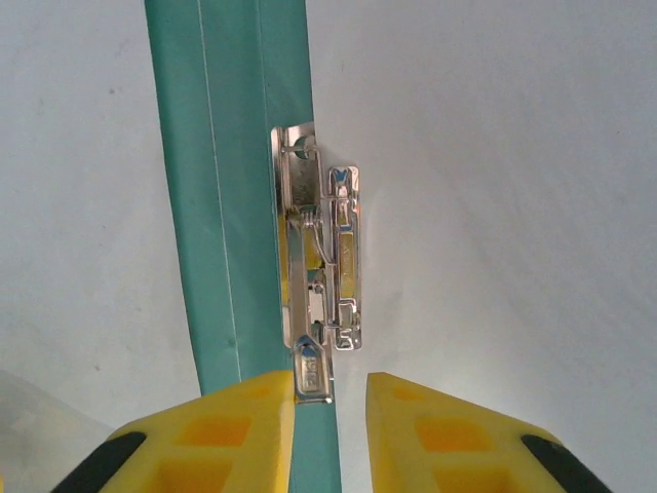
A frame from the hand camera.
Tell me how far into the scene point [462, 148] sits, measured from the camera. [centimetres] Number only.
14.0
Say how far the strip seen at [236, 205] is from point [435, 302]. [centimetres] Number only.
8.4
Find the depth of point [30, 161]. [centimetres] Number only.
15.2
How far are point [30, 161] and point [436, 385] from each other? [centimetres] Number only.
18.1
